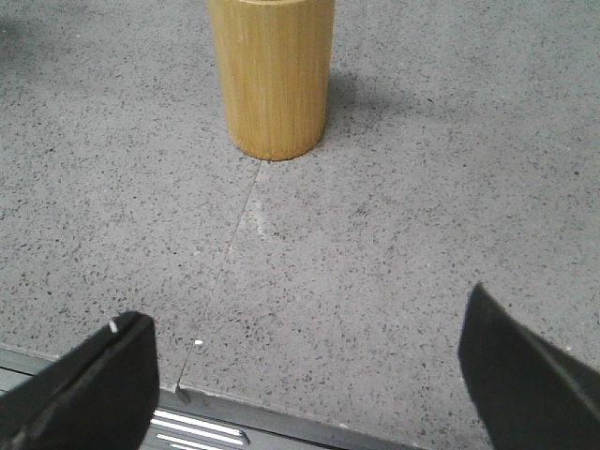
end effector approach offset of the tall tan bamboo cylinder holder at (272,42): 19 cm
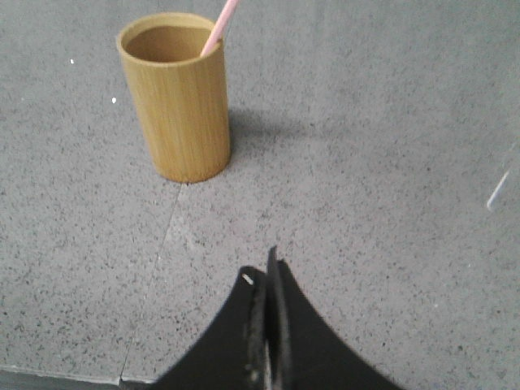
end effector approach offset of the tall tan bamboo cylinder holder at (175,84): 21 cm
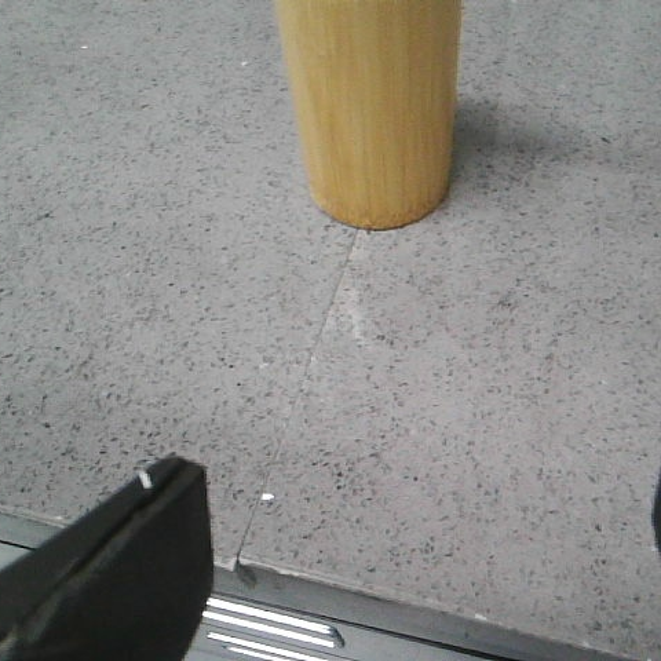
end effector approach offset of the tall tan bamboo cylinder holder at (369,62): 20 cm
